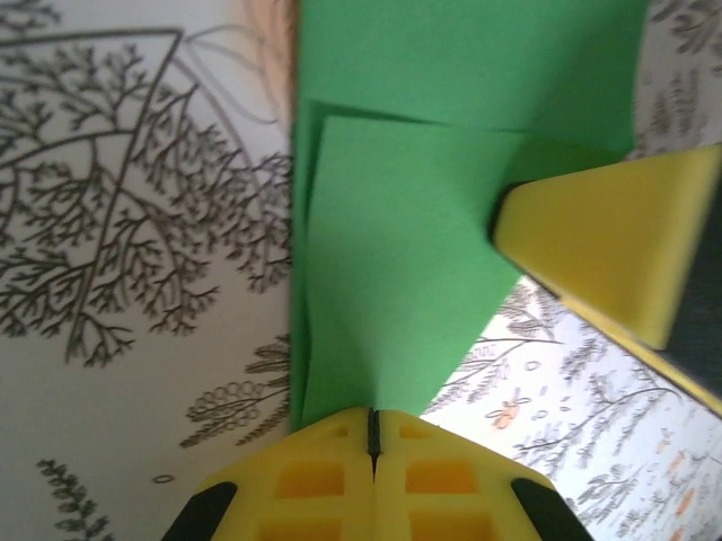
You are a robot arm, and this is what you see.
What's the z-distance of the paper located at 429,225 from the camera in m?
Answer: 0.091
How far back is pixel 600,104 relative to pixel 137,327, as seen by the camera in m?
Answer: 0.047
Camera-to-pixel 201,229 range in m?
Answer: 0.067
Given pixel 531,284 and pixel 457,169, return the one closer to the camera.
Answer: pixel 457,169
